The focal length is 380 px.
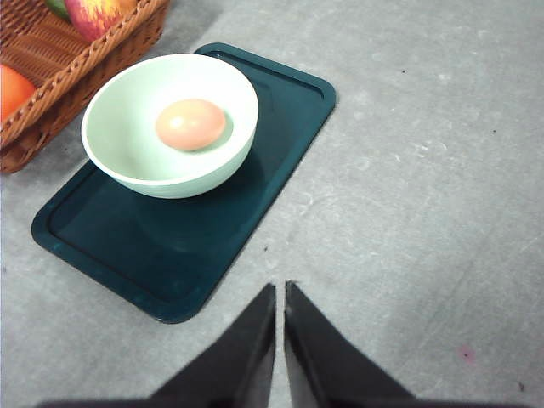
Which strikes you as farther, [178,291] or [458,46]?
[458,46]

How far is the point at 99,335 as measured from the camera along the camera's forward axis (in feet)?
0.907

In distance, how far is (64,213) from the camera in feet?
1.057

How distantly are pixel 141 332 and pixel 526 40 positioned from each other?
0.477 meters

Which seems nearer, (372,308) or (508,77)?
(372,308)

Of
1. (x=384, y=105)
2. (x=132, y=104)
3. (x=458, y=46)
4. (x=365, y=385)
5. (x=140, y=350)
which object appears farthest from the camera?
(x=458, y=46)

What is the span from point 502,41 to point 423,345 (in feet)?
1.130

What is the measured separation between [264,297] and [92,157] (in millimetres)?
224

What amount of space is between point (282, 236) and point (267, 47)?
0.231 metres

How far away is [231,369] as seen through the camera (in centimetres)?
7.5

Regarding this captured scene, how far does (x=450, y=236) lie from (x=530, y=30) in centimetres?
28.8

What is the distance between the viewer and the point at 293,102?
1.245ft

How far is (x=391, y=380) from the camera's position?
7.2 centimetres

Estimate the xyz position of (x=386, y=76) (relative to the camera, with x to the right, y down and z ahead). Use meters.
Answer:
(0.110, -0.130, 0.397)

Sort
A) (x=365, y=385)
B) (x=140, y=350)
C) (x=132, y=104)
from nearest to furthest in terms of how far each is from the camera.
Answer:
(x=365, y=385) → (x=140, y=350) → (x=132, y=104)

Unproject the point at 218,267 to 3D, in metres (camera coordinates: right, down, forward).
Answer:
(-0.046, 0.049, 0.292)

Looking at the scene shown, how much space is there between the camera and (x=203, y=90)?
13.68 inches

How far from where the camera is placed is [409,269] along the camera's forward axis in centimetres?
29.4

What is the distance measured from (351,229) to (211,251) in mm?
114

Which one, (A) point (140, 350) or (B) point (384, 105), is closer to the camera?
(A) point (140, 350)

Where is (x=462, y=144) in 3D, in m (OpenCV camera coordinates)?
(0.167, -0.053, 0.351)

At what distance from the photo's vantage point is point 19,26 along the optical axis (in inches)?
17.08

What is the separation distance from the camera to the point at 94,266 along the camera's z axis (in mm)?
294
